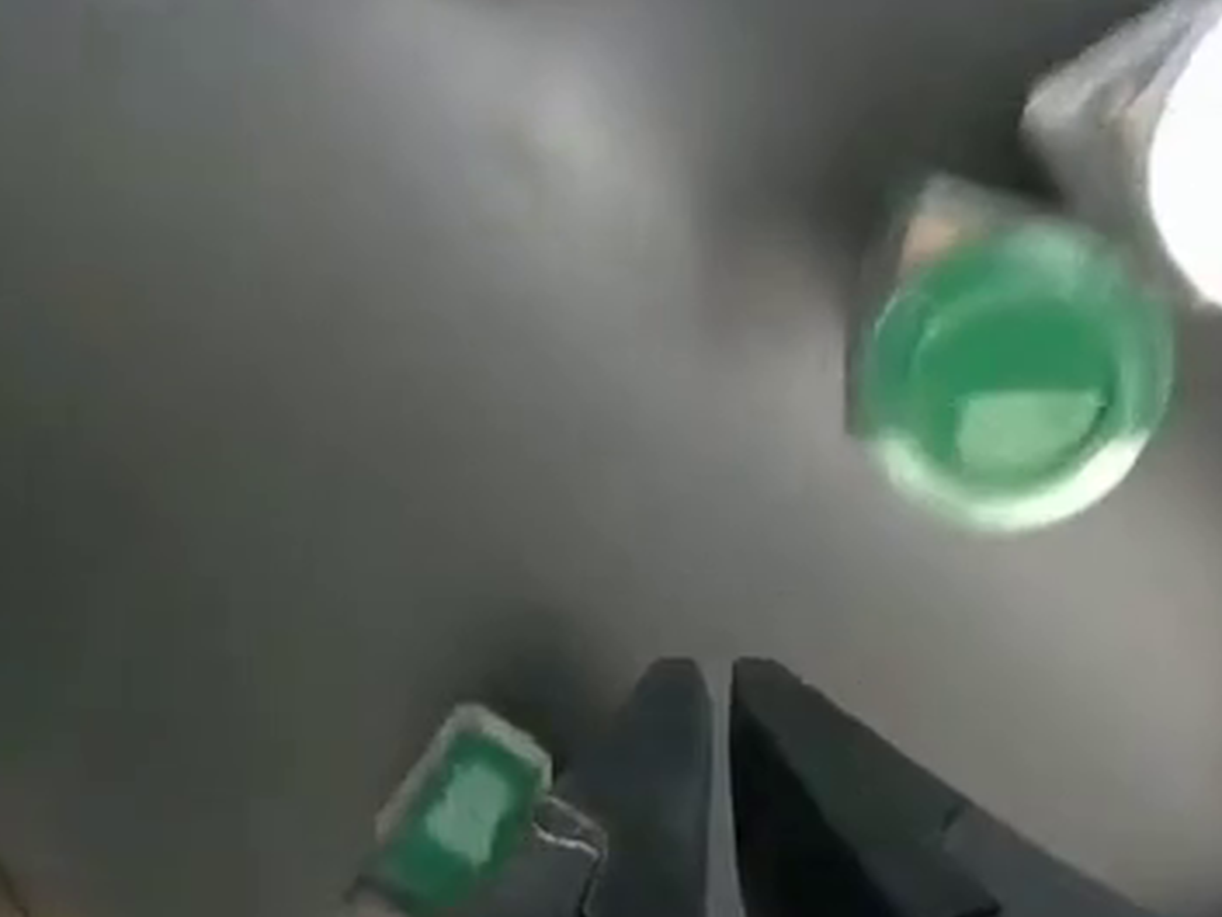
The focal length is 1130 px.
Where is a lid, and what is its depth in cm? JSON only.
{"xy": [1018, 362], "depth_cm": 16.1}
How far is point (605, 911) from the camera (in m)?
0.06
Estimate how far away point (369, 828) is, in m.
0.35
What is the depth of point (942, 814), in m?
0.07
